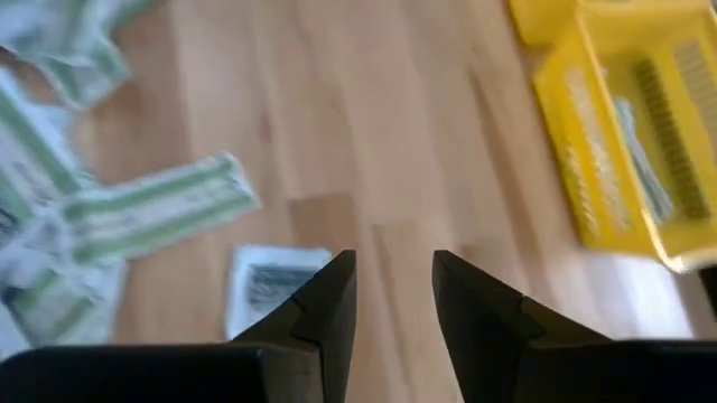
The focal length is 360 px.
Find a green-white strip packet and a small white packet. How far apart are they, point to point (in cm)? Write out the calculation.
Green-white strip packet: at (128, 218), depth ≈ 17.2 cm
Small white packet: at (272, 269), depth ≈ 18.8 cm
Gap across the image ≈ 7.1 cm
Depth gap = 18.8 - 17.2 = 1.6 cm
Straight-line distance = sqrt(gap across the image^2 + depth gap^2) = sqrt(7.1^2 + 1.6^2) = 7.3 cm
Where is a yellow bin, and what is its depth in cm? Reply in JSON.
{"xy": [633, 50], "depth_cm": 25.5}
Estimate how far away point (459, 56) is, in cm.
24.7
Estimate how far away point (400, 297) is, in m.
0.201
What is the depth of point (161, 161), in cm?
18.6
